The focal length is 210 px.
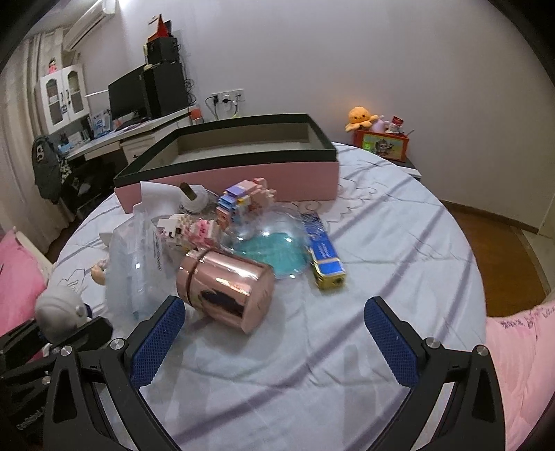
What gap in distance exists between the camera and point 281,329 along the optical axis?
13.0cm

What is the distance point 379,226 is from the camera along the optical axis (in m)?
0.197

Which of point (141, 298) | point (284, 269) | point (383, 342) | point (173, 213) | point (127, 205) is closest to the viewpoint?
point (383, 342)

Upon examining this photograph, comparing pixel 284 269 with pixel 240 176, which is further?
pixel 240 176

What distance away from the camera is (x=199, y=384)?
0.102 m

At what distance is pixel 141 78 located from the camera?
0.875 m

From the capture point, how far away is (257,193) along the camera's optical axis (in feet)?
0.598

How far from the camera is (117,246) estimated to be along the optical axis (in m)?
0.122

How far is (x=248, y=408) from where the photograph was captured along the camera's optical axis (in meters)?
0.091

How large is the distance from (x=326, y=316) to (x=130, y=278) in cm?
13.2

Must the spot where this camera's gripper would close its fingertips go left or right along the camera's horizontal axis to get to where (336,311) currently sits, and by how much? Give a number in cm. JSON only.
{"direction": "right", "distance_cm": 4.2}

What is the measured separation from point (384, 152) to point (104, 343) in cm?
137.9

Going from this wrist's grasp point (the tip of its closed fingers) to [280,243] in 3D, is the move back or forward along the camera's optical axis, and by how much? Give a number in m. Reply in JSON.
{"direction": "forward", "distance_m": 0.056}

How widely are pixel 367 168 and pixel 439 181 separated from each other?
152.8 centimetres

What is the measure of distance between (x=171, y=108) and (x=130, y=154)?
405mm

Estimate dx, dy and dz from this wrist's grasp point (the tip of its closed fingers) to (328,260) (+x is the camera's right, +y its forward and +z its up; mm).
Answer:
(39, 24, 20)

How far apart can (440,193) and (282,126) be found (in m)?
1.617

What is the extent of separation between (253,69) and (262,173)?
1347 mm

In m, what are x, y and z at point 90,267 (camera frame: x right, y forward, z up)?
(-0.209, 0.175, -0.034)

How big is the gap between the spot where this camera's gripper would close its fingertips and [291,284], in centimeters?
3.1

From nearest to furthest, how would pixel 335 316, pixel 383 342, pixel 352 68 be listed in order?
1. pixel 383 342
2. pixel 335 316
3. pixel 352 68

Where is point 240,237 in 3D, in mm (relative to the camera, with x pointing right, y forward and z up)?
(-29, 186, 0)

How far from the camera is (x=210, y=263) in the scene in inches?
4.83

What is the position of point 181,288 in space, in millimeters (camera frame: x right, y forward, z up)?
(-57, 123, -31)

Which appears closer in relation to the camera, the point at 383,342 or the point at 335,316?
the point at 383,342

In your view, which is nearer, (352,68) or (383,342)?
(383,342)

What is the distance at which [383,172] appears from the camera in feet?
0.927
